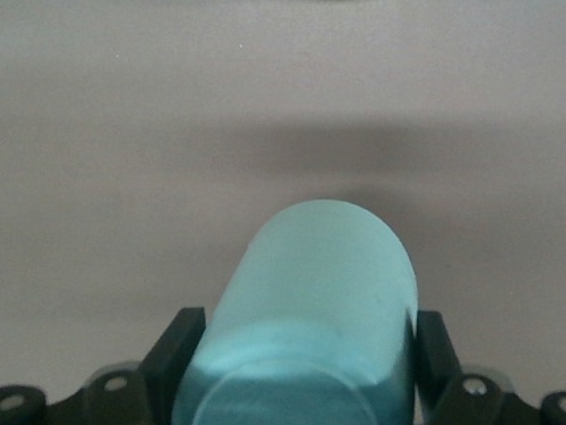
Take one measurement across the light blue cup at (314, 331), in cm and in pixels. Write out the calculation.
Actual size ≈ 5.6 cm
Opposite edges: (206, 331), (412, 331)
Size in pixels = 412 - 206 = 206 px
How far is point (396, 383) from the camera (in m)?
0.120
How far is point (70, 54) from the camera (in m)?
0.281
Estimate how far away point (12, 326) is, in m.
0.316
